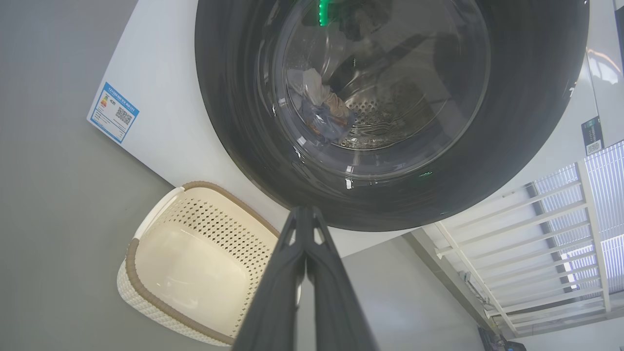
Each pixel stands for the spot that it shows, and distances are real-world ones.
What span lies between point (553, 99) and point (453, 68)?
0.390 ft

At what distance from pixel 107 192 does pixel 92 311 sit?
0.205 m

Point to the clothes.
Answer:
[321,107]

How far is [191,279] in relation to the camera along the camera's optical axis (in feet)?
1.552

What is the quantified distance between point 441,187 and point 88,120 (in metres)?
0.666

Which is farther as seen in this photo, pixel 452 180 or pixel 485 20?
pixel 452 180

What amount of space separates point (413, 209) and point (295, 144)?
0.227 metres

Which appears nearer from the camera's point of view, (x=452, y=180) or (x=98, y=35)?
(x=452, y=180)

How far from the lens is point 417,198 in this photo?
0.392 m

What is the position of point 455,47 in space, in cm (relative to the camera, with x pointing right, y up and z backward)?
(18.5, 15.6, -29.9)

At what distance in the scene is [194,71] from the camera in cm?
36.5

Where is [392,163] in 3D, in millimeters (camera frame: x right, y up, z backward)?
(139, 10, -409)

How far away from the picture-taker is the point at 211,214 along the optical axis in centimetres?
49.4

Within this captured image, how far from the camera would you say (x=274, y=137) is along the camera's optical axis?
1.261 ft

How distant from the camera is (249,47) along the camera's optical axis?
0.314 m

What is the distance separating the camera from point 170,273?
0.450m

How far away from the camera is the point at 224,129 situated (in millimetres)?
373

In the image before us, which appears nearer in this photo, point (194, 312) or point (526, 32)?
point (526, 32)

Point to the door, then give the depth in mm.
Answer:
[526, 122], 293 mm
